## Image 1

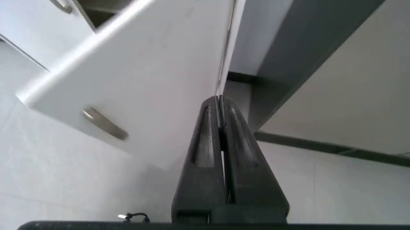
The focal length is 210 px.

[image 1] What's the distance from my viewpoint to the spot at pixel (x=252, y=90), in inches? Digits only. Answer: 43.6
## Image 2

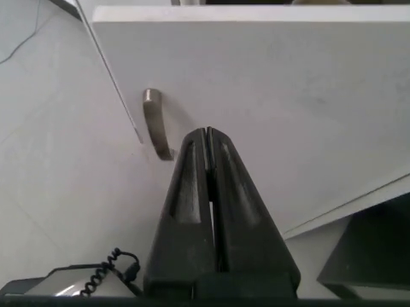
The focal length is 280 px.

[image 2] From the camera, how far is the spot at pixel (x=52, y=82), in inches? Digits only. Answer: 42.8
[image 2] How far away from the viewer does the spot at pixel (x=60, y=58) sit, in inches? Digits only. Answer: 44.7
